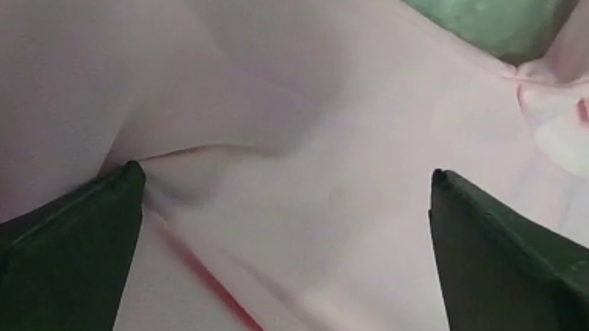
| gripper tip distance to the pink fabric near <44, 11> | 7 cm |
